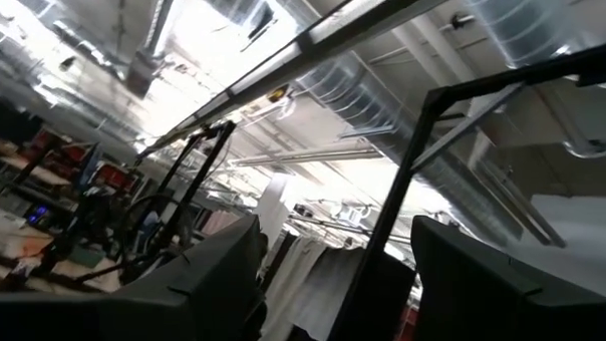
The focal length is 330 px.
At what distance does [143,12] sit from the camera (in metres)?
3.710

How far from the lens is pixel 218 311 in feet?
0.225

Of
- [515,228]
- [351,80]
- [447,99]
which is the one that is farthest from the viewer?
[515,228]

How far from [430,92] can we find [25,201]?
2.848 metres

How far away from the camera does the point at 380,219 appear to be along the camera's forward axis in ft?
2.541

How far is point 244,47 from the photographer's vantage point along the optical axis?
2.704 metres

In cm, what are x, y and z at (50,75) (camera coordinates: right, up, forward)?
(-394.4, 148.3, 513.1)

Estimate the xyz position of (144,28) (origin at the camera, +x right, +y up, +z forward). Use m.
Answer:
(-1.926, 1.733, 3.997)

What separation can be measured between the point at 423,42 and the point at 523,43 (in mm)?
894

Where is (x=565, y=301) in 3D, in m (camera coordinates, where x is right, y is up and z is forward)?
(0.046, -0.023, 0.055)

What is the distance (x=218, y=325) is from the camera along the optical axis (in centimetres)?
6.9

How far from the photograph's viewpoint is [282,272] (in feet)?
13.611

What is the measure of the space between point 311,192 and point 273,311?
87.41 inches

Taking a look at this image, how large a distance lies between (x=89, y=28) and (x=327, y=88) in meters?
3.813

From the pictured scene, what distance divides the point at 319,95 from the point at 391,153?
93.9 centimetres

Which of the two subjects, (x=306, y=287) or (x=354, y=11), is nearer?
(x=354, y=11)

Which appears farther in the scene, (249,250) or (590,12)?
(590,12)

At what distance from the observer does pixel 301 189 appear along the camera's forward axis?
5.538 metres

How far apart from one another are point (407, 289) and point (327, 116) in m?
2.171

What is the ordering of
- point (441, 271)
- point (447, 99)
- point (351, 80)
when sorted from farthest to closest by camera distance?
point (351, 80) → point (447, 99) → point (441, 271)

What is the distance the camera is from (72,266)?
156.9 centimetres

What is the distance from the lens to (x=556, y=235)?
10.272 ft

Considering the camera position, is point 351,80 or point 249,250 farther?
point 351,80
